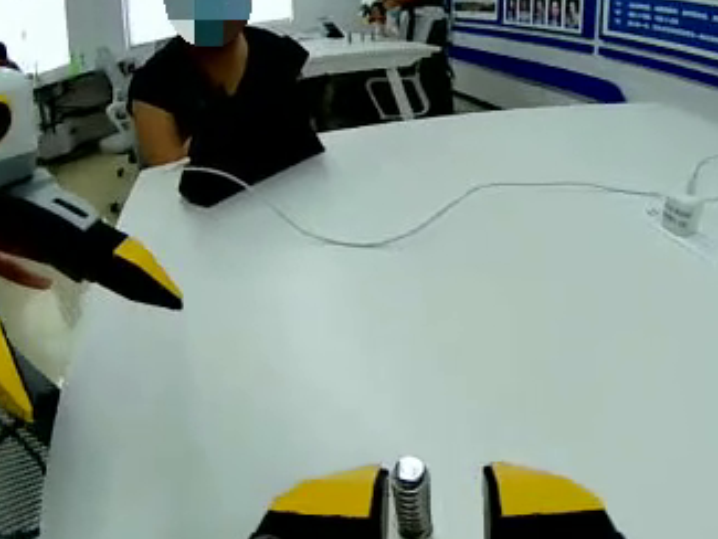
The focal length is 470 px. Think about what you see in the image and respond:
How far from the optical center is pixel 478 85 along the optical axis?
3976 millimetres

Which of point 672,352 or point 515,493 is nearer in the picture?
point 515,493

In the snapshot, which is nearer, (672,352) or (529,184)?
(672,352)

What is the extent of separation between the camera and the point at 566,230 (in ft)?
1.40

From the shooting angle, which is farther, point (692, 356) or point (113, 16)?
point (113, 16)

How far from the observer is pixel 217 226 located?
0.51 m

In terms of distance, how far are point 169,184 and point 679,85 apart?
245.4cm

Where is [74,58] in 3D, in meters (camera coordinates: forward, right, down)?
(3.613, -2.903, -1.968)

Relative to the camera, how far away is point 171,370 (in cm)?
31.1

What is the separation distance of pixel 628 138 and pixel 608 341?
56.4 centimetres

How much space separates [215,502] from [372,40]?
107.95 inches

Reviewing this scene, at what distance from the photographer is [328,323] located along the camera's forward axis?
343 millimetres

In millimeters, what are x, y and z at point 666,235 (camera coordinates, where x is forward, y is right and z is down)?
(401, 311, -33)

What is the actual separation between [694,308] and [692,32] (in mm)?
2299

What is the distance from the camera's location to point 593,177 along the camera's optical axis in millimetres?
537

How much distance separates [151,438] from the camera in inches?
10.18

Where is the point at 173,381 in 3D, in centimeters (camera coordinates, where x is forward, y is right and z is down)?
(30.1, -13.1, 7.7)

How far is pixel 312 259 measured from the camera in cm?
42.4

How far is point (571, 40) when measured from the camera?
2.61 metres

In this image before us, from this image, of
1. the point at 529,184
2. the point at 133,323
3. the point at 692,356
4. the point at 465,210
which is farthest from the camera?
the point at 529,184

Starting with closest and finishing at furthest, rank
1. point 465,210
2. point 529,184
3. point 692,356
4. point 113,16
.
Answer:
point 692,356
point 465,210
point 529,184
point 113,16

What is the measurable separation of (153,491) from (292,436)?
0.298 ft

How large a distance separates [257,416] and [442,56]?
2.56m
